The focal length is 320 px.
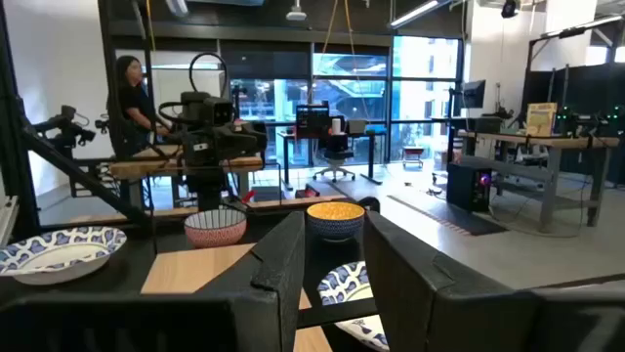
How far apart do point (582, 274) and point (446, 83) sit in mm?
3494

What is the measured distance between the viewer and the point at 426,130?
4925 mm

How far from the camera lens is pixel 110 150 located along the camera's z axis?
219.2 centimetres

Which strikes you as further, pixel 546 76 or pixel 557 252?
pixel 546 76

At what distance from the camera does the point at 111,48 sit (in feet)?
6.404

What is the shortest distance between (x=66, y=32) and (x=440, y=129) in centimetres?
490.6

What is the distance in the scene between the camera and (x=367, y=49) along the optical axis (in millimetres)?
4666

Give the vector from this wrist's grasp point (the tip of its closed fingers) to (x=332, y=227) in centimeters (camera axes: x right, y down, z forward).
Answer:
(3.1, 8.7, 53.2)

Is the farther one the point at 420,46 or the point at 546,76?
the point at 420,46

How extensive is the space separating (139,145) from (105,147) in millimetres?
266

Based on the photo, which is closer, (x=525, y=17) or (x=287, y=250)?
(x=287, y=250)

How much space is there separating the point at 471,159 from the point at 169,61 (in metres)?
3.944

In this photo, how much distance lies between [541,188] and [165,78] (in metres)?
4.455

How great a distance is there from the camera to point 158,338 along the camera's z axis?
36 millimetres

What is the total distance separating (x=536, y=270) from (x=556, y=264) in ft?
0.661

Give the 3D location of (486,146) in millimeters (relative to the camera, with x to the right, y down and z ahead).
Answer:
(2028, -331, 3657)

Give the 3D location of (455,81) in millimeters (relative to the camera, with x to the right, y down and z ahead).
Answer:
(2225, -1439, 4888)

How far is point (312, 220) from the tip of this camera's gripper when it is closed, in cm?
56.3

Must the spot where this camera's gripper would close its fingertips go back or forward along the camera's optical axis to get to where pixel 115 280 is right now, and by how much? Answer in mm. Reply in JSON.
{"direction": "forward", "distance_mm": 411}

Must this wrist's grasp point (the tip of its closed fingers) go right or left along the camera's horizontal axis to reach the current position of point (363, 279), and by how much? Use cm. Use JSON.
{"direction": "right", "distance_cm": 6.3}

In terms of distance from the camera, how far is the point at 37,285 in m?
0.492

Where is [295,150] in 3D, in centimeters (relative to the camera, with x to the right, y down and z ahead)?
(-23.3, -34.9, 451.6)

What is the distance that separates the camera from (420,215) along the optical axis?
3.181 m

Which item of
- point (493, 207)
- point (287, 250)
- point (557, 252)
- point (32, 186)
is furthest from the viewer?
point (493, 207)

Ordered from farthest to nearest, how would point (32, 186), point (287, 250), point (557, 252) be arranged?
point (557, 252) → point (32, 186) → point (287, 250)

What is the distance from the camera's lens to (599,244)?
2504mm

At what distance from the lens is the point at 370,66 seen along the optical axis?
471.7 centimetres
